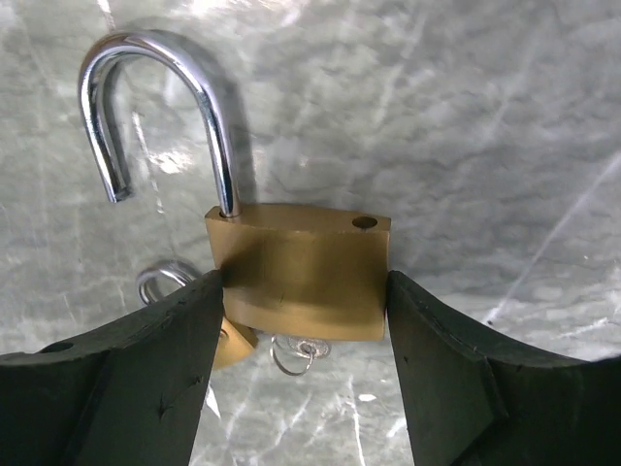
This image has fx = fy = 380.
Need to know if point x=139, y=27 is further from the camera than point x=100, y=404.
yes

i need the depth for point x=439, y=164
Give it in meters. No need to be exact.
about 0.13 m

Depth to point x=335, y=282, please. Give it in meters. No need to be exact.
about 0.14 m

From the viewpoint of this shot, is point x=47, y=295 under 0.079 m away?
no

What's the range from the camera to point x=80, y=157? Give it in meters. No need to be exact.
about 0.15 m

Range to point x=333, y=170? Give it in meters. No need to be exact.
about 0.14 m

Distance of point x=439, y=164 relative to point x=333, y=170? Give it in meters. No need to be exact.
about 0.04 m

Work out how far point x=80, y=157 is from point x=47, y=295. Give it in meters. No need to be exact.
about 0.09 m

